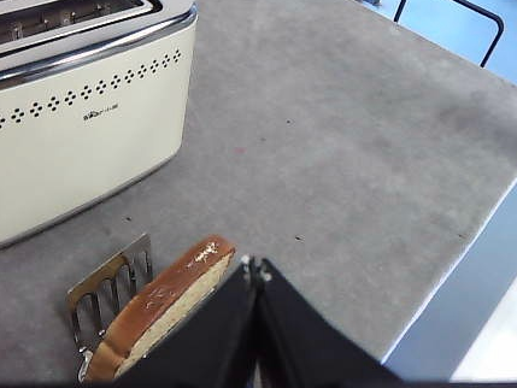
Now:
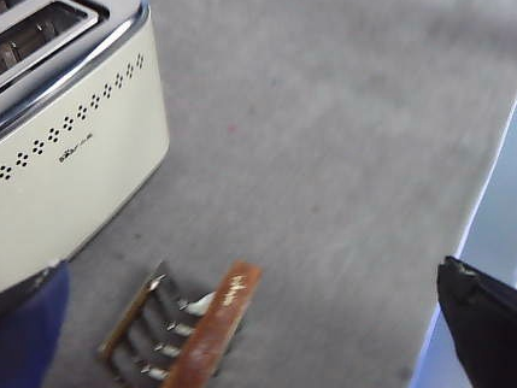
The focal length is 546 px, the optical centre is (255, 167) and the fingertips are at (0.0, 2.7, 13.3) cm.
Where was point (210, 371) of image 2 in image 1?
[166, 310]
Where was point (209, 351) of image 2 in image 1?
[171, 292]
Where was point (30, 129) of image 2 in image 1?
[68, 79]
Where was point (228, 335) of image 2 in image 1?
[191, 286]
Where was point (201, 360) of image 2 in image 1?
[162, 298]
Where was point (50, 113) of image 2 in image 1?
[88, 71]
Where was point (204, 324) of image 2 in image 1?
[173, 270]
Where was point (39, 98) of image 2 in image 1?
[82, 55]
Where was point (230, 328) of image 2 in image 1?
[195, 281]
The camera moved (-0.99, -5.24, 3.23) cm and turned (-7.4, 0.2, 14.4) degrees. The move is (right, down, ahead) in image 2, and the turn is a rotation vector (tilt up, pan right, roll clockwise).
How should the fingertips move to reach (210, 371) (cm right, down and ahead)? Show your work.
In image 1: (166, 310)
Lens distortion: small
Without the rotation = (166, 310) rotated by (7.4, -0.2, -14.4) degrees = (195, 255)
Shift in y = 255 - 371 = -116 px
Pixels from centre = 255 - 167 = 88 px
Depth = (focal length * move down - pixels from centre * move ahead) / shift = (546 * (-5.24) - 88 * 3.23) / (-116) = (-2861.04 - 284.24) / (-116) = -3145.28 / (-116) = 27.1 cm
Right of the camera = (x - centre x) * depth / focal length = (210 - 255) * 27.1 / 546 = -2.2 cm
Down from the camera = (y - centre y) * depth / focal length = (371 - 167) * 27.1 / 546 = 10.1 cm
From the fingertips = (right, down, depth) - fingertips = (-2.2, 10.1, 27.1) - (0.0, 2.7, 13.3) = (-2.2, 7.4, 13.8) cm
Would closing now pinch that exact spot? no
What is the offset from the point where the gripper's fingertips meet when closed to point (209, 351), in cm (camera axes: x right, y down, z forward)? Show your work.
In image 1: (171, 292)
Lens distortion: small
Without the rotation = (171, 292) rotated by (7.4, -0.2, -14.4) degrees = (195, 237)
Shift in y = 237 - 351 = -114 px
Pixels from centre = 237 - 167 = 70 px
Depth = (focal length * move down - pixels from centre * move ahead) / shift = (546 * (-5.24) - 70 * 3.23) / (-114) = (-2861.04 - 226.1) / (-114) = -3087.14 / (-114) = 27.1 cm
Right of the camera = (x - centre x) * depth / focal length = (209 - 255) * 27.1 / 546 = -2.3 cm
Down from the camera = (y - centre y) * depth / focal length = (351 - 167) * 27.1 / 546 = 9.1 cm
From the fingertips = (right, down, depth) - fingertips = (-2.3, 9.1, 27.1) - (0.0, 2.7, 13.3) = (-2.3, 6.4, 13.8) cm
Would closing now pinch that exact spot? no
